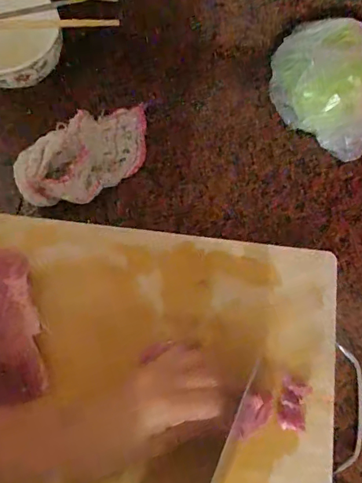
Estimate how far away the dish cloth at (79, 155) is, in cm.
46.2
